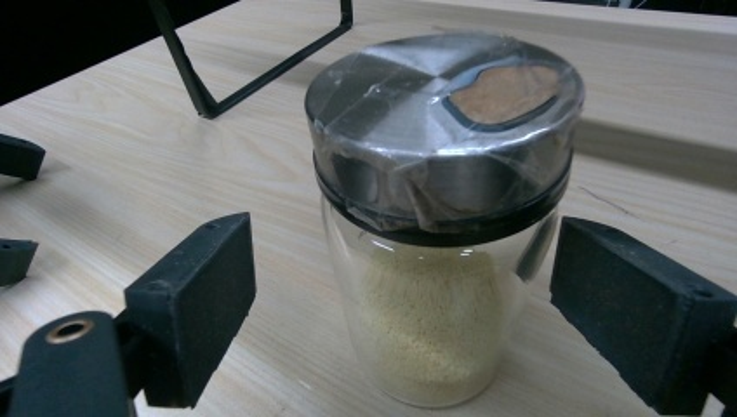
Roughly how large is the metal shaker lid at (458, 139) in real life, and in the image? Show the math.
Physical span ≈ 4.5 cm
Edges: (313, 139), (571, 139)
Span in pixels = 571 - 313 = 258 px
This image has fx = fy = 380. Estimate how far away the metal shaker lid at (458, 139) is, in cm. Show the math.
Distance = focal length * physical span / span in pixels = 380 * 4.5 / 258 = 6.6 cm
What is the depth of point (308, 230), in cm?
19.6
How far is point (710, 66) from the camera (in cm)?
28.4
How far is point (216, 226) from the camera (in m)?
0.085
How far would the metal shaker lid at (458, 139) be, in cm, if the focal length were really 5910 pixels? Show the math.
Distance = focal length * physical span / span in pixels = 5910 * 4.5 / 258 = 103.1 cm
